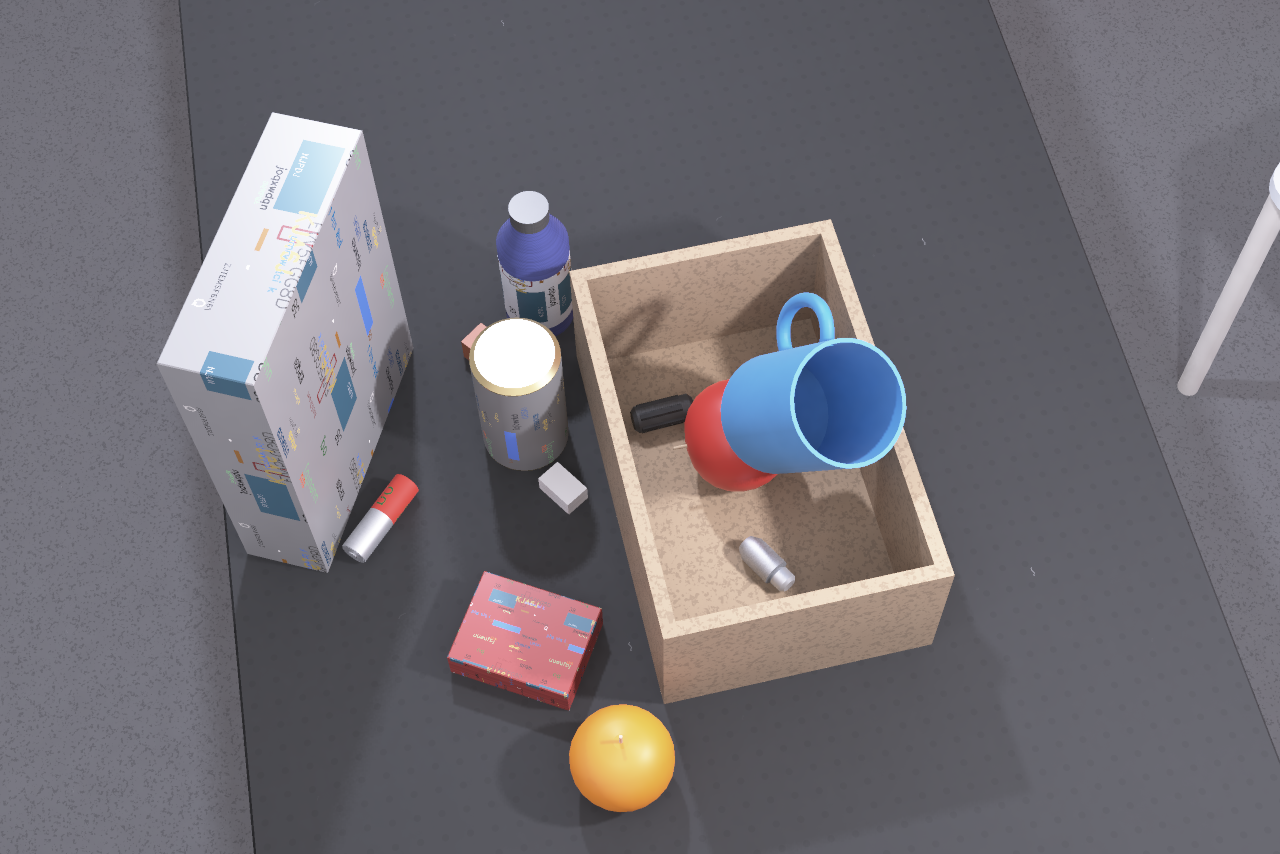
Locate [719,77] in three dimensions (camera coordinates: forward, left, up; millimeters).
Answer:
(1566, -69, 305)

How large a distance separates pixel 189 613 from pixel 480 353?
44.74 inches

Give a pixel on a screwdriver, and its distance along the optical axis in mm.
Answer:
(660, 413), 1374 mm

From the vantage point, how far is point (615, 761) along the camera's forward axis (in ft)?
3.927

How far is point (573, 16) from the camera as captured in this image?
160.2 cm

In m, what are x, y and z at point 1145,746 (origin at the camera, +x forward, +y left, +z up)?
(1.264, -0.356, -0.225)

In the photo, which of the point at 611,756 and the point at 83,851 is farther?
the point at 83,851

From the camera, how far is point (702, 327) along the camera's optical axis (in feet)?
4.638

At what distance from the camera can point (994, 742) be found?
4.158 ft

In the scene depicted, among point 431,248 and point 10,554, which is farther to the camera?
point 10,554

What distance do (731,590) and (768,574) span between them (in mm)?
32

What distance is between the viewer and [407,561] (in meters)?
1.343

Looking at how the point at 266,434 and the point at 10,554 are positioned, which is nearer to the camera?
the point at 266,434

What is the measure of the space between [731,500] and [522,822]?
29.0cm

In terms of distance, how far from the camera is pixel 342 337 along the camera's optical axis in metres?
1.249

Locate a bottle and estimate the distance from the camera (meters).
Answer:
(535, 263), 1.348 meters

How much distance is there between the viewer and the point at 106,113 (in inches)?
105.73

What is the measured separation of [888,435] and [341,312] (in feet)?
1.260

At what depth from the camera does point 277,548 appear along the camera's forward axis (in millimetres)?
1321
